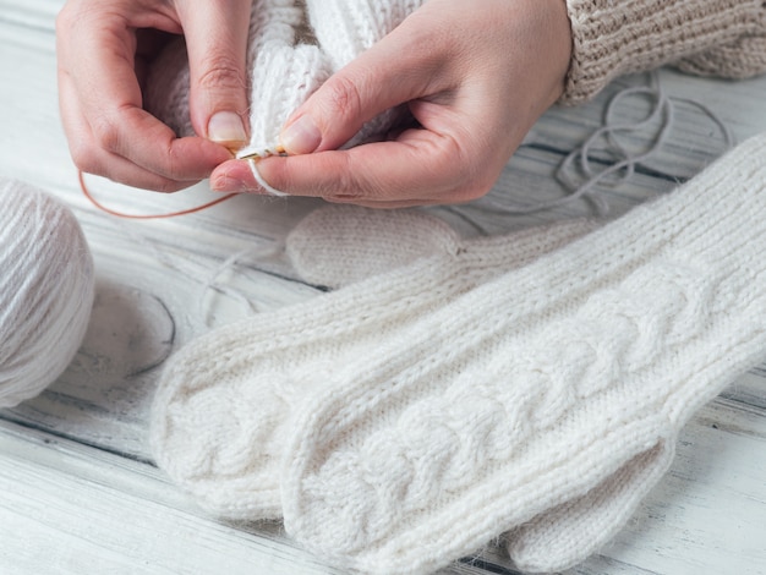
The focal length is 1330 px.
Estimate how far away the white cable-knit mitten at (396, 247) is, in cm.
53.2
